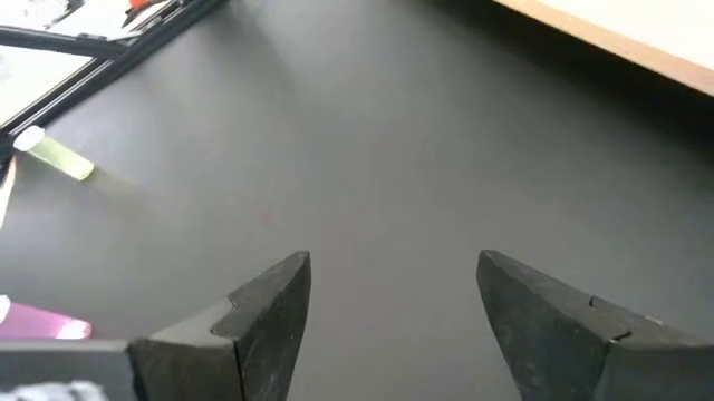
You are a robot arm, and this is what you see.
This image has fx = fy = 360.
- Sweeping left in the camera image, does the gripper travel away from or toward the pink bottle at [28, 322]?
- toward
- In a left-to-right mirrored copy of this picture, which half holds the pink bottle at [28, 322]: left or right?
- right
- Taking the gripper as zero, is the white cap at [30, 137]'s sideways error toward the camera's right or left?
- left
